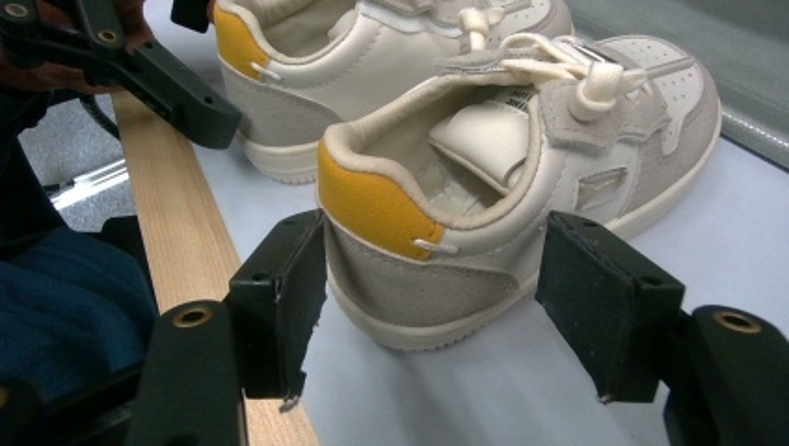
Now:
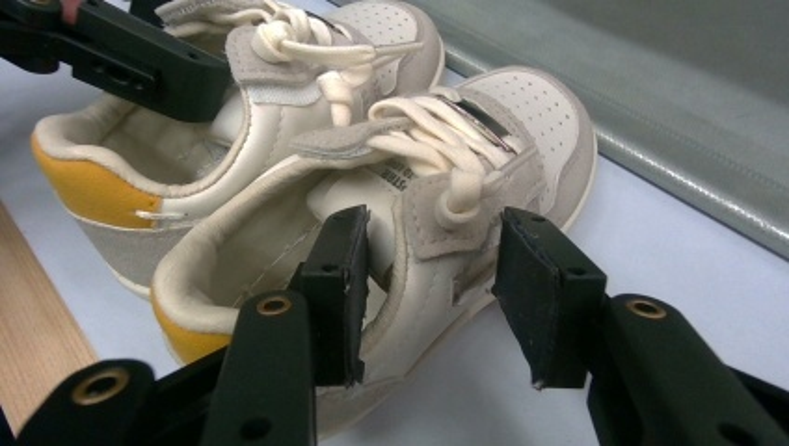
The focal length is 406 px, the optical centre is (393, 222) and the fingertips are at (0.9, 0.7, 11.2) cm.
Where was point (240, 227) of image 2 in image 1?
[380, 138]
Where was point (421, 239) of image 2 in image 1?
[557, 125]
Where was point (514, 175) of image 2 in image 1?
[640, 100]
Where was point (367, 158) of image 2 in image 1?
[500, 77]
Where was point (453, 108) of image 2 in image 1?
[579, 50]
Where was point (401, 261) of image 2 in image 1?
[535, 145]
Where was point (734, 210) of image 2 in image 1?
out of view
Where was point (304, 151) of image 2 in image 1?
[445, 67]
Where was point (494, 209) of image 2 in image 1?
[620, 124]
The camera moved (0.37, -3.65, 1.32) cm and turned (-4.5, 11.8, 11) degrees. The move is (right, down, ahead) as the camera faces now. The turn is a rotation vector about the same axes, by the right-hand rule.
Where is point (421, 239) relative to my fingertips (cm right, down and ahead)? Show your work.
Match in image 1: (557, 125)
Lens distortion: small
With the camera's turn undone = (557, 125) rotated by (4.5, -11.8, -11) degrees = (446, 76)
Disparity in y = 76 - 239 = -163 px
Pixels from centre = 76 - 222 = -146 px
Depth = (focal length * move down - pixels from centre * move ahead) / disparity = (406 * (-3.65) - (-146) * 1.32) / (-163) = (-1481.9 - (-192.72)) / (-163) = -1289.18 / (-163) = 7.9 cm
Right of the camera = (x - centre x) * depth / focal length = (421 - 393) * 7.9 / 406 = 0.5 cm
Down from the camera = (y - centre y) * depth / focal length = (239 - 222) * 7.9 / 406 = 0.3 cm
Offset = (right, down, depth) - fingertips = (0.5, 0.3, 7.9) - (0.9, 0.7, 11.2) = (-0.4, -0.4, -3.3) cm
Between the fingers? maybe
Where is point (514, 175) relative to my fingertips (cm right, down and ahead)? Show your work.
Match in image 1: (640, 100)
Lens distortion: small
With the camera's turn undone = (640, 100) rotated by (4.5, -11.8, -11) degrees = (515, 42)
Disparity in y = 42 - 175 = -133 px
Pixels from centre = 42 - 222 = -180 px
Depth = (focal length * move down - pixels from centre * move ahead) / disparity = (406 * (-3.65) - (-180) * 1.32) / (-133) = (-1481.9 - (-237.6)) / (-133) = -1244.3 / (-133) = 9.4 cm
Right of the camera = (x - centre x) * depth / focal length = (514 - 393) * 9.4 / 406 = 2.8 cm
Down from the camera = (y - centre y) * depth / focal length = (175 - 222) * 9.4 / 406 = -1.1 cm
Offset = (right, down, depth) - fingertips = (2.8, -1.1, 9.4) - (0.9, 0.7, 11.2) = (1.9, -1.8, -1.8) cm
Between the fingers? no
